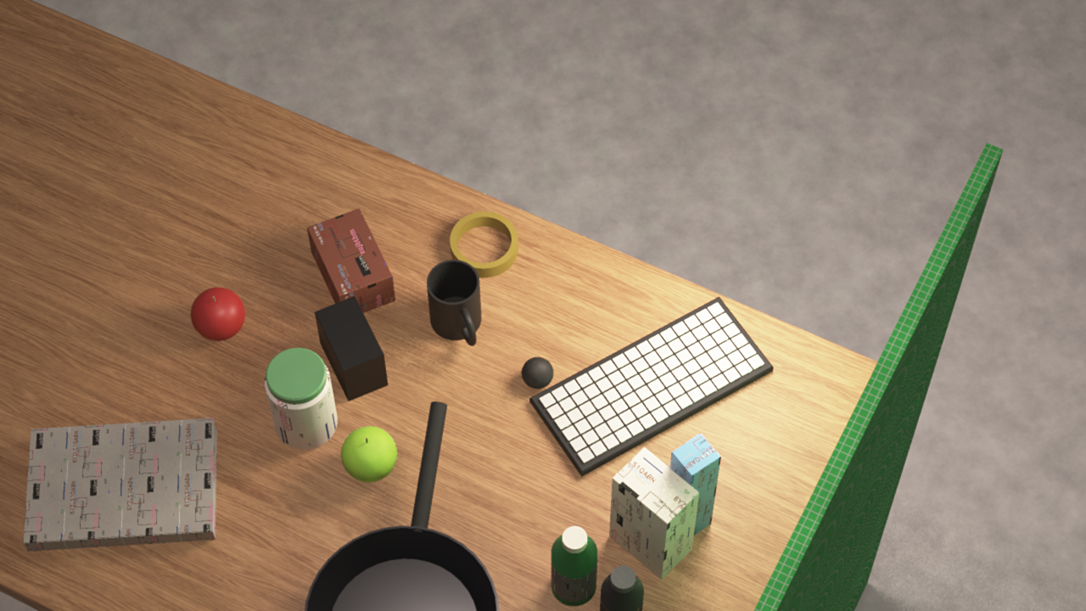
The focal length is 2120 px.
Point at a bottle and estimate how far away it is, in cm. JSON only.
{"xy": [622, 591], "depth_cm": 252.2}
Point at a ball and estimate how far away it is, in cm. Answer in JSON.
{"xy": [537, 372], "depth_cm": 277.7}
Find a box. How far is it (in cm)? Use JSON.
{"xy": [652, 513], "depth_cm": 253.8}
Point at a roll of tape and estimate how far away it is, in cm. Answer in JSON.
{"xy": [486, 221], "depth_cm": 293.5}
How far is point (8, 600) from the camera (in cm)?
338.1
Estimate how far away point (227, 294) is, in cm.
281.5
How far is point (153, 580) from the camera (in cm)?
266.9
